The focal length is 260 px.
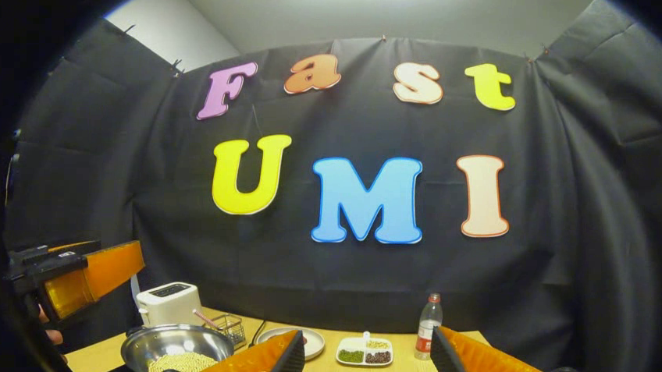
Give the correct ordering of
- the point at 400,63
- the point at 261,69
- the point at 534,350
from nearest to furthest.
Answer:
the point at 534,350 → the point at 400,63 → the point at 261,69

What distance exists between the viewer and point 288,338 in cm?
11.8

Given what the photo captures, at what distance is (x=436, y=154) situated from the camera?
0.774 meters

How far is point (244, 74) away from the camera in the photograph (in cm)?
107.1

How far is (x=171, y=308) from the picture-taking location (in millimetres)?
538

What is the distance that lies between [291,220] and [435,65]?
0.908m

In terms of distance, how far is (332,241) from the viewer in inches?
30.33

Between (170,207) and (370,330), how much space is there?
37.88 inches

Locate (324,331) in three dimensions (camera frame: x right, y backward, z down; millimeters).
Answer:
(-37, -698, 534)

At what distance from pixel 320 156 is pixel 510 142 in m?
0.683

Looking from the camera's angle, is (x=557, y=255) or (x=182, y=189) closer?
(x=557, y=255)

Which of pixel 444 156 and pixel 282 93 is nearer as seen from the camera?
pixel 444 156

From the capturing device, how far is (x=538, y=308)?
0.508 metres

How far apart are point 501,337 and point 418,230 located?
0.540m

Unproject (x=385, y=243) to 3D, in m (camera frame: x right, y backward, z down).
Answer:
(0.165, -0.735, 0.199)

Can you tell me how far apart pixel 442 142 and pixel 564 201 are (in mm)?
495

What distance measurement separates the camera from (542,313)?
491 millimetres

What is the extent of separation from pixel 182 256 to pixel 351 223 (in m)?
0.706

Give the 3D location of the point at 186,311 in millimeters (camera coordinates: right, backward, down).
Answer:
(-474, -600, 408)

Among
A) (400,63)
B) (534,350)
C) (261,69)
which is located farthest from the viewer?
(261,69)

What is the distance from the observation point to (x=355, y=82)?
91.9cm

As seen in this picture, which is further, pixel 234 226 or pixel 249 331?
pixel 234 226

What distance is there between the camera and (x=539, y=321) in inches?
19.00
